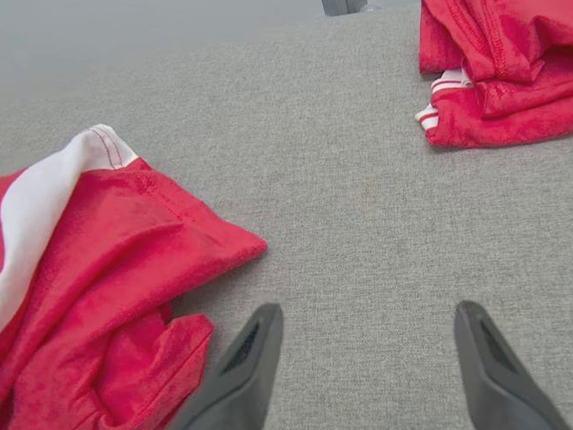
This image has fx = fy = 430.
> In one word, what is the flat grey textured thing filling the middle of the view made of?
Fabric
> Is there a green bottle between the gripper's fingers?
No, there is no green bottle between the gripper's fingers.
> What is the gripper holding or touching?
The gripper is not holding anything; its fingers are open and empty.
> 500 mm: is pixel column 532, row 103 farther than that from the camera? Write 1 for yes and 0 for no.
0
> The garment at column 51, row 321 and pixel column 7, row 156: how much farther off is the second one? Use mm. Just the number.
199
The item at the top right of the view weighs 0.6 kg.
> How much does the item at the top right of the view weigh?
It weighs 0.6 kg.
